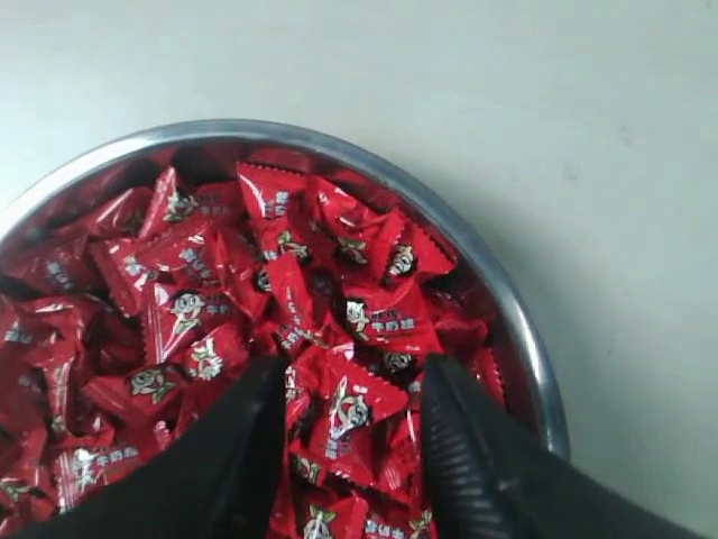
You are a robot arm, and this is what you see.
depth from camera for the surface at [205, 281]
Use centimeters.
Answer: It's roughly 21.0 cm from the lens.
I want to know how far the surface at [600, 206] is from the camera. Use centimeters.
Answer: The camera is 21.3 cm from the surface at [600, 206].
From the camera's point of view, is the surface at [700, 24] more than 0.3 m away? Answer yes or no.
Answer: No
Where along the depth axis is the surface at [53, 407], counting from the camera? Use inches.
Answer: Its depth is about 7.8 in.
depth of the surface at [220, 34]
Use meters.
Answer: Roughly 0.243 m from the viewpoint.
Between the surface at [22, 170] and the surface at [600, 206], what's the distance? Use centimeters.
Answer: About 24.5 cm.
